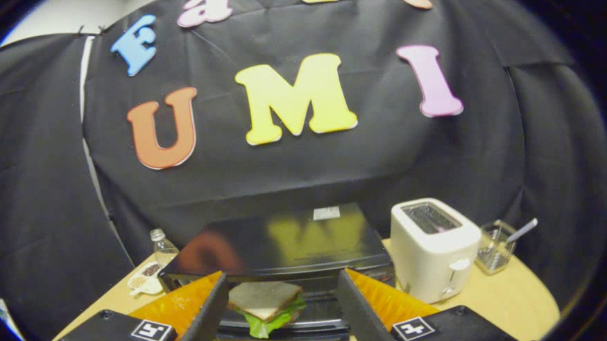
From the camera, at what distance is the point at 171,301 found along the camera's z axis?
0.286 ft

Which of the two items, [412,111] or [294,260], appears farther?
[412,111]

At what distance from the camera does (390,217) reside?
67.0 cm

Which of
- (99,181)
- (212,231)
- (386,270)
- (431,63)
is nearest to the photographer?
(386,270)

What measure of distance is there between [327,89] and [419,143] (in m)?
0.347

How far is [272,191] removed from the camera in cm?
69.0

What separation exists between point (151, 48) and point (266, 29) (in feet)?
1.611

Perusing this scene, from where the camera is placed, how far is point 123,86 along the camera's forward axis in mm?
646

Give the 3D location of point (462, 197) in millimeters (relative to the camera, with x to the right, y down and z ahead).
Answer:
(572, 89, 641)

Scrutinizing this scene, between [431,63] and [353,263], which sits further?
[431,63]

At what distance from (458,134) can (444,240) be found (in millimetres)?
523

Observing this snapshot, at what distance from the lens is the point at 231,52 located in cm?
66.9

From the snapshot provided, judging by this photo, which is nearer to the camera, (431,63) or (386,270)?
(386,270)

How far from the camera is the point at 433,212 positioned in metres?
0.392

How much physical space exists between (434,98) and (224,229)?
756 millimetres

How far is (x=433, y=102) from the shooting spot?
0.619 m

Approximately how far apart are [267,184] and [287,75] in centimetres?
41.6

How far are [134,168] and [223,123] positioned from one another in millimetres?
434

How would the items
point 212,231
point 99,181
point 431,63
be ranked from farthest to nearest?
point 99,181, point 431,63, point 212,231

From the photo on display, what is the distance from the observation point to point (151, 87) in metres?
0.666

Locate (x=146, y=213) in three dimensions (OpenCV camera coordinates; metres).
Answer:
(-0.625, 0.188, 0.717)

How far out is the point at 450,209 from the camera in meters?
0.377

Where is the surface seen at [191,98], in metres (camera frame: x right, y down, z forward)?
(-0.385, -0.301, 0.686)
